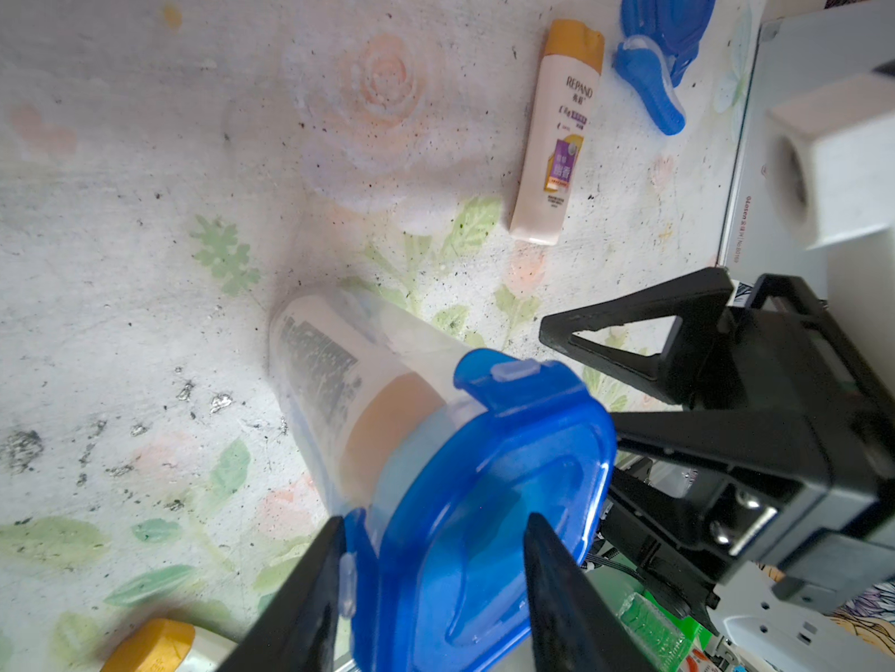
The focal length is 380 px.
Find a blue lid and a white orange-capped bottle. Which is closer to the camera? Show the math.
Blue lid: at (441, 614), depth ≈ 9.1 cm
White orange-capped bottle: at (571, 64), depth ≈ 22.1 cm
Depths: 9.1 < 22.1
Closer to the camera: blue lid
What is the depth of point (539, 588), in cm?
8.3
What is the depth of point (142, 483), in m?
0.179
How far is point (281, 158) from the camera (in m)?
0.171
